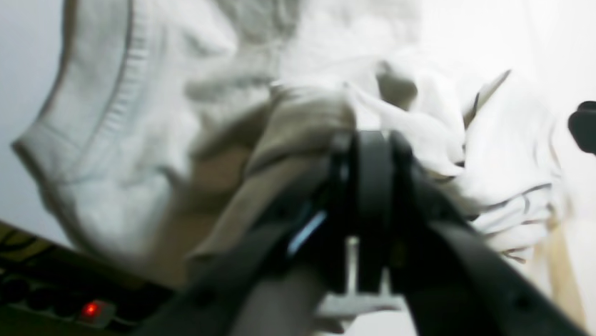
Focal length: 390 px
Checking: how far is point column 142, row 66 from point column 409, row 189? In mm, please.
155 mm
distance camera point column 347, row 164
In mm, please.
104 mm
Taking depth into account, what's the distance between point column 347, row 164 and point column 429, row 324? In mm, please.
45 mm
